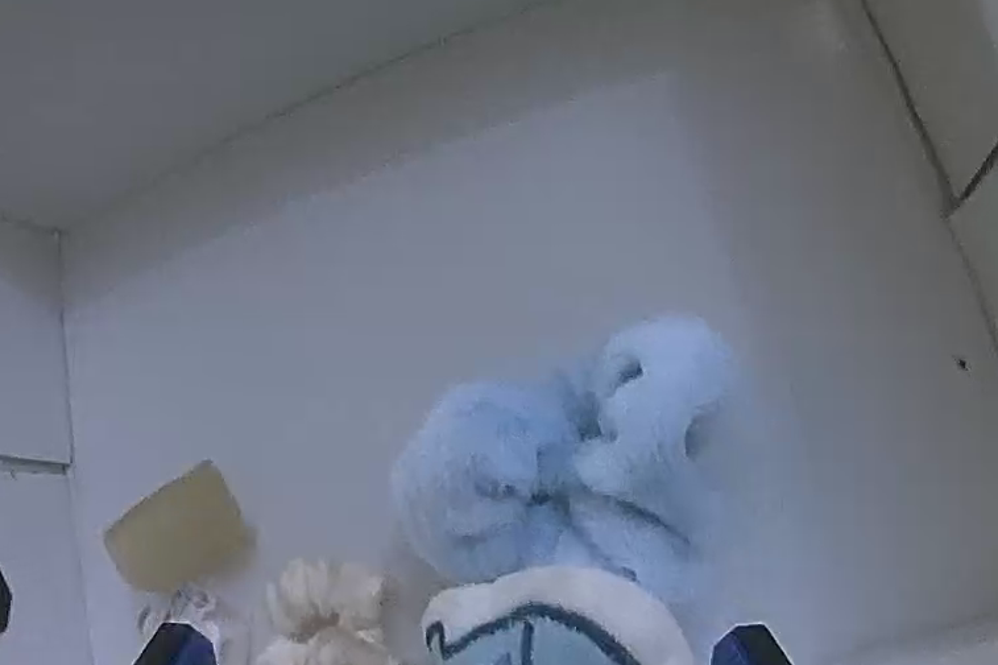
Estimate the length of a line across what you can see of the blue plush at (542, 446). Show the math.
Actual size ≈ 6.5 cm
Opposite edges: (417, 434), (700, 462)
Size in pixels = sqrt((700 - 417)^2 + (462 - 434)^2) = 284 px
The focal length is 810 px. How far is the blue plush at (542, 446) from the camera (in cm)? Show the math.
Depth = focal length * actual size / size in pixels = 810 * 6.5 / 284 = 18.5 cm
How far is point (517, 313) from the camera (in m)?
0.23
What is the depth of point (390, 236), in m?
0.25
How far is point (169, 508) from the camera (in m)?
0.25
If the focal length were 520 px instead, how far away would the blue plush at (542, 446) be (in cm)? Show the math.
Depth = focal length * actual size / size in pixels = 520 * 6.5 / 284 = 11.9 cm
